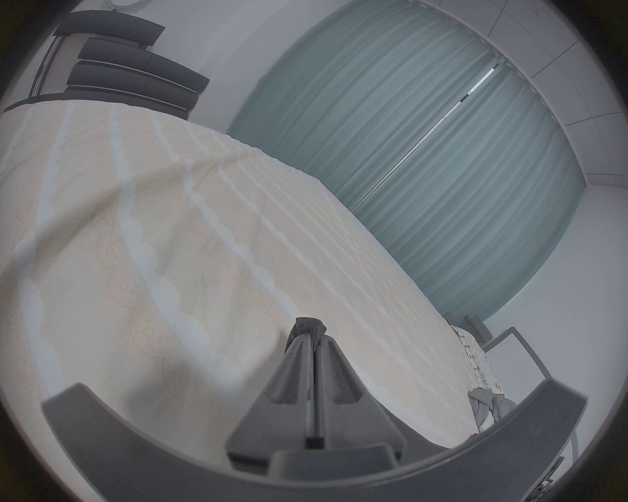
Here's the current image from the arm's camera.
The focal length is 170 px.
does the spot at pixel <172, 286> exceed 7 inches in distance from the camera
nope

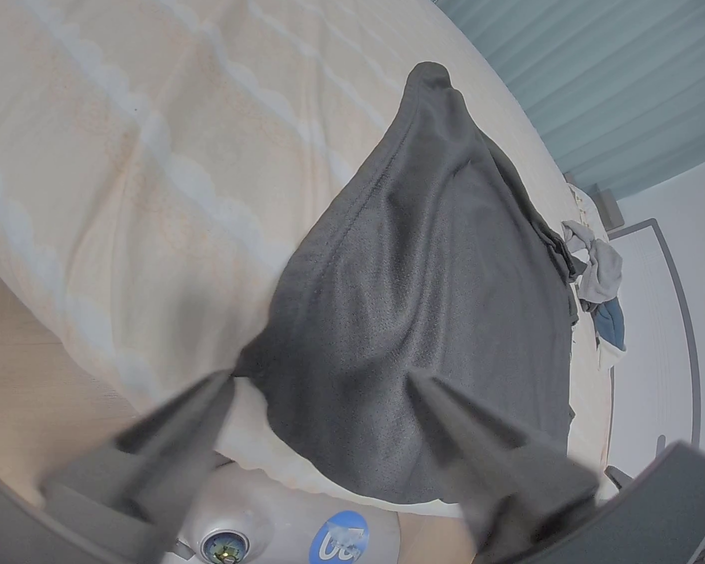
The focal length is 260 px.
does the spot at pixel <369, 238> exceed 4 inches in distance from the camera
yep

